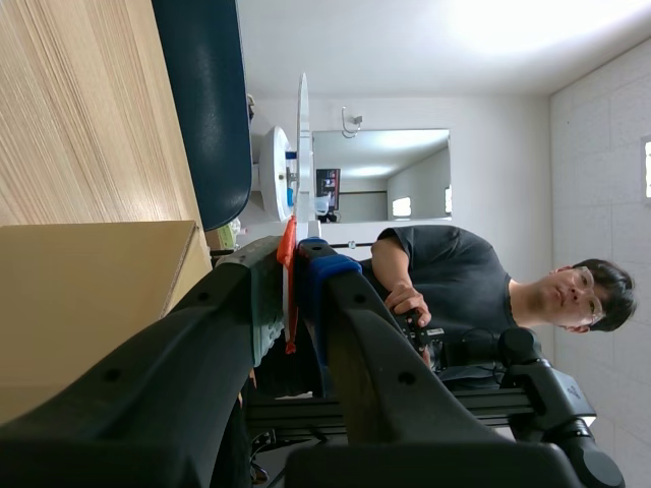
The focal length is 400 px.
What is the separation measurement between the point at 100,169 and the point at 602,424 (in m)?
2.770

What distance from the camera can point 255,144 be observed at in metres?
2.439

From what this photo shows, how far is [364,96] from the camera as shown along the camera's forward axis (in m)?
2.465

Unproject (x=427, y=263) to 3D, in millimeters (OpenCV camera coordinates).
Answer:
(266, 62, 1106)

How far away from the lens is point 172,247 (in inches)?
7.54

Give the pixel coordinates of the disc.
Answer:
[301,151]

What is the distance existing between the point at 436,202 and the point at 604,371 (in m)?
1.347

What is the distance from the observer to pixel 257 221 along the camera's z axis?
235.4 cm

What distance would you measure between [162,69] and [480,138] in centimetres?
238.9

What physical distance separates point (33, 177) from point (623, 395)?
2.637m

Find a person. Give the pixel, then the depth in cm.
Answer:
(457, 294), 107.9 cm

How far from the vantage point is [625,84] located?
1.929 metres

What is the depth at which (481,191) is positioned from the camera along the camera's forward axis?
2507 millimetres

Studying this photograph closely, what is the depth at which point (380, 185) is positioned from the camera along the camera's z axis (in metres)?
2.807

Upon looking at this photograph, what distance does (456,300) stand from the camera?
1.076 meters

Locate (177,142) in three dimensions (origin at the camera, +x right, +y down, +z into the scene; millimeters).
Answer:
(-184, -118, 474)

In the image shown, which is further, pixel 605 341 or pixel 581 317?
pixel 605 341

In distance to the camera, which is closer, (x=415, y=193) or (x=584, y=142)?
(x=584, y=142)

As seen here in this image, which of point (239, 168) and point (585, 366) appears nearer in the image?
point (239, 168)
